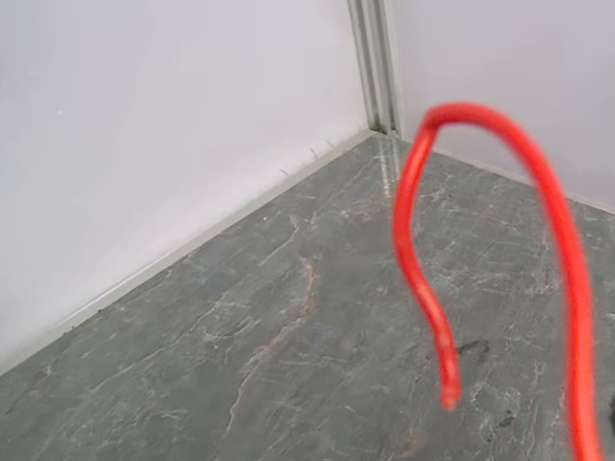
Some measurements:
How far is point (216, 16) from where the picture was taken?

580 millimeters, roughly.

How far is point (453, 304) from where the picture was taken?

434 millimeters, roughly.

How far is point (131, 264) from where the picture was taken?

586 millimeters, roughly.

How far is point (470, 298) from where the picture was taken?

435 millimeters, roughly.

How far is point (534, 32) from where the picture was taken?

524 millimeters, roughly.

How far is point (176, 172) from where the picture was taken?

596 millimeters, roughly.

